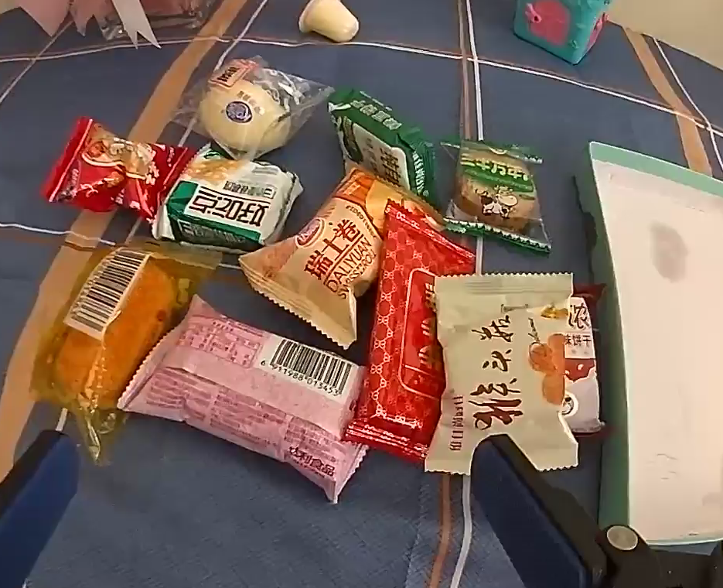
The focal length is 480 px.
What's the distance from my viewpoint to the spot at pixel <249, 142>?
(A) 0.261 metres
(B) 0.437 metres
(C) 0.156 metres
(A) 0.261 metres
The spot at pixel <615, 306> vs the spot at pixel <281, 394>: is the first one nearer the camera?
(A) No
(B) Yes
(A) No
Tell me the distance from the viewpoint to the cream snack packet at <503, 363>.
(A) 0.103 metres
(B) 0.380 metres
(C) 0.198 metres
(C) 0.198 metres
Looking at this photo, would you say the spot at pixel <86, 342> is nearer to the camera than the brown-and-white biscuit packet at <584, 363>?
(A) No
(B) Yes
(B) Yes
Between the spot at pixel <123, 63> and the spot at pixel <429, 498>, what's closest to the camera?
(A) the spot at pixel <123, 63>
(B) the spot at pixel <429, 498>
(B) the spot at pixel <429, 498>
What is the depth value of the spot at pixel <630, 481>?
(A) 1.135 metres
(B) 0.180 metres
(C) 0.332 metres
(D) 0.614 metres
(B) 0.180 metres
